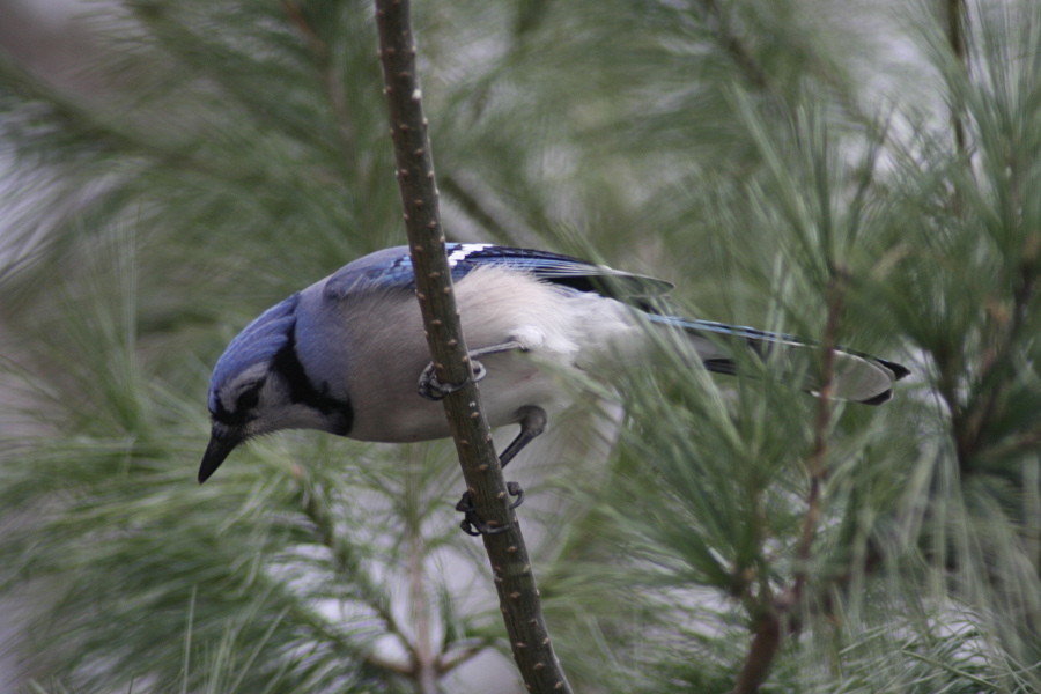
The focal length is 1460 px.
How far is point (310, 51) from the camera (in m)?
0.60
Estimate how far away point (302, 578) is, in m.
0.50
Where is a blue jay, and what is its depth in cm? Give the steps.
Pixel: (500, 312)
Edges: (216, 370), (899, 364)
Apparent size = √((899 − 216)² + (370 − 364)²) = 683 px
Physical size ≈ 25.0 cm
Depth = focal length × physical size ÷ apparent size = 1460 × 25.0 ÷ 683 = 53.4 cm
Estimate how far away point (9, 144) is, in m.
0.59
